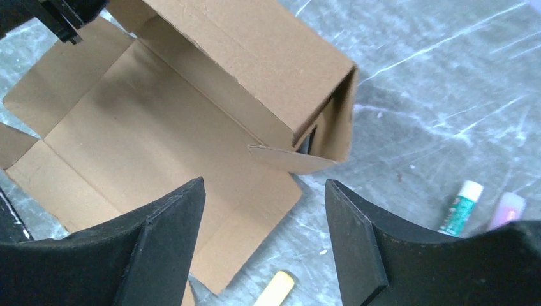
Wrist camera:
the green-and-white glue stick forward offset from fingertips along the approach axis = 9cm
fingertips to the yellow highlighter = 23cm
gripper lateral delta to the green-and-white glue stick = 23cm right
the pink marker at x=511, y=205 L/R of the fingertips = right
